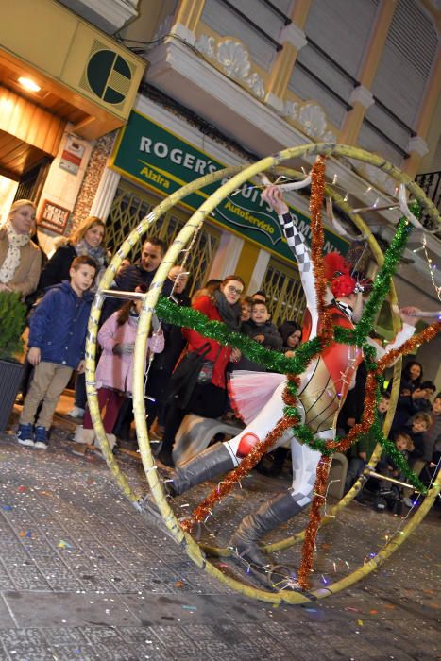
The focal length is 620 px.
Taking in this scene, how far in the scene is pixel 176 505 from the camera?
15.2 feet

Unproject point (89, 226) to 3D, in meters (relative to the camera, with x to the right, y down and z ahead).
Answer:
(-1.26, -1.01, 5.98)

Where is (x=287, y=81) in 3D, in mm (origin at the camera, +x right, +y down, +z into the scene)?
(1087, -4033, 10062)

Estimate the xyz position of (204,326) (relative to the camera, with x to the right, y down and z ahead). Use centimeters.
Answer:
(-9, -2, 347)

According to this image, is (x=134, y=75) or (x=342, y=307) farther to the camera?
(x=134, y=75)

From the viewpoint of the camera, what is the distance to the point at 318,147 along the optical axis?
3.44m

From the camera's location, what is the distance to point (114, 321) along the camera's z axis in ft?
17.9

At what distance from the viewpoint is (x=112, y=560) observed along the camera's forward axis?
122 inches

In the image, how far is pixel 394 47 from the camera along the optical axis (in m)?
11.9

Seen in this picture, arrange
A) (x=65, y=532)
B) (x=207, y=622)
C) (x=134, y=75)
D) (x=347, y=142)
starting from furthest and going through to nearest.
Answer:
(x=347, y=142) > (x=134, y=75) > (x=65, y=532) > (x=207, y=622)

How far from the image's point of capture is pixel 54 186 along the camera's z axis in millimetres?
8578

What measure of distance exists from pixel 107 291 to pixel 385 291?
1595mm

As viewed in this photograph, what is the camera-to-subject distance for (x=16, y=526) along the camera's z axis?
309cm

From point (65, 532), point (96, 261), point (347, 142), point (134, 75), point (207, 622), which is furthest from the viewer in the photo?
point (347, 142)

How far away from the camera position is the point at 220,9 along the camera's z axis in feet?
30.4

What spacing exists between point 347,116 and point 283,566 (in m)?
9.29

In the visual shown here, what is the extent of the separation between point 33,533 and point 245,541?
130 cm

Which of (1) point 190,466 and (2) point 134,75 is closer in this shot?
(1) point 190,466

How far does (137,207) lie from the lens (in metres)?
9.66

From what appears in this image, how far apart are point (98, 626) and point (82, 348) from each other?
3033 millimetres

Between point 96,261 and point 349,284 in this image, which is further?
point 96,261

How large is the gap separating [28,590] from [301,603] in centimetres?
163

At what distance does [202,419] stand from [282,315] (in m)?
5.86
